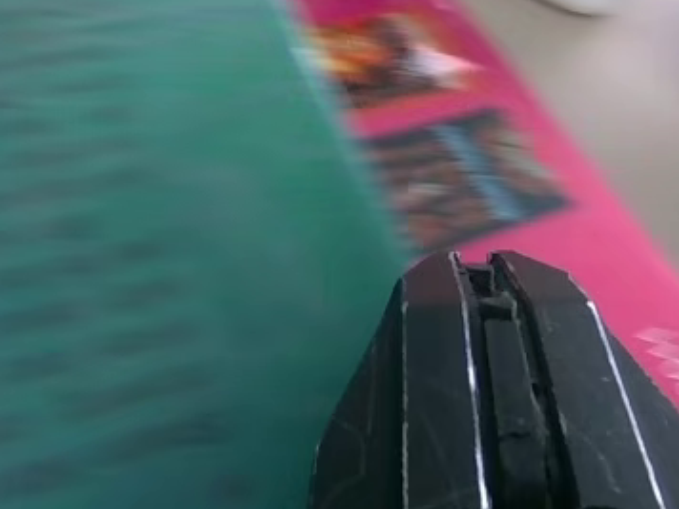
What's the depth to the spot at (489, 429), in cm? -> 6.4
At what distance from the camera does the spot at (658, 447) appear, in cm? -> 6.2
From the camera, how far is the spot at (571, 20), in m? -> 0.251
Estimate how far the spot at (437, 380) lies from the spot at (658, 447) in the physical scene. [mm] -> 19
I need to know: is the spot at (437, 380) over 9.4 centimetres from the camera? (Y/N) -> N.
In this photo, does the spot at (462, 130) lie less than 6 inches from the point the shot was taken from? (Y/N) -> N.
